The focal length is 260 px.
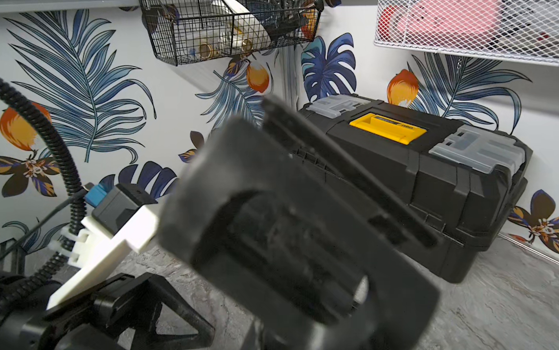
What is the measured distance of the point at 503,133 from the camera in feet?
1.343

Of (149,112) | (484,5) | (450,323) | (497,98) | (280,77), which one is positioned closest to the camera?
(484,5)

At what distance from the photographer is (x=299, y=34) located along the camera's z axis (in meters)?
0.723

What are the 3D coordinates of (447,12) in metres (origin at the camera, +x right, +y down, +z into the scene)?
(0.235, -0.210, 0.352)

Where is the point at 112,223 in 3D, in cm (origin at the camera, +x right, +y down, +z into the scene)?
(-12.1, 3.4, 20.5)

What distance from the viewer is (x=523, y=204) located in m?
0.453

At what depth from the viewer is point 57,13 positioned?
51.7 centimetres

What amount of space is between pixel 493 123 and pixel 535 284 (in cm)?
26.1

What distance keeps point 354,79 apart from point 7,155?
0.746 meters

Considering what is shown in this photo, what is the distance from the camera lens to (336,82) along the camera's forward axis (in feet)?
2.400

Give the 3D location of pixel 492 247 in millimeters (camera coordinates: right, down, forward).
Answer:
(396, 125, 452)

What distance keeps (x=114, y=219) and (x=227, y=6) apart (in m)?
0.471

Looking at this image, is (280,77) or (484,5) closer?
(484,5)

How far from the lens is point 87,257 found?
0.216 meters

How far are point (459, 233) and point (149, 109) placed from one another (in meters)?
0.682

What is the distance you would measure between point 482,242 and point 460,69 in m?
0.308

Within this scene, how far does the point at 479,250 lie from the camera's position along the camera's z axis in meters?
0.338

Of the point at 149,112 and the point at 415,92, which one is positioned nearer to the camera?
the point at 415,92

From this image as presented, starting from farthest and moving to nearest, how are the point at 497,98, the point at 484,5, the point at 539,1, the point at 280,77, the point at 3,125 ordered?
the point at 280,77 → the point at 3,125 → the point at 497,98 → the point at 484,5 → the point at 539,1

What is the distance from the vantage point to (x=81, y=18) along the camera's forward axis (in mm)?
540

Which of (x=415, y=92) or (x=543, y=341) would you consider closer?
(x=543, y=341)

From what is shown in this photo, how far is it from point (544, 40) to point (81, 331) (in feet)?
1.627

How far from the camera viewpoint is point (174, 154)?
2.428ft
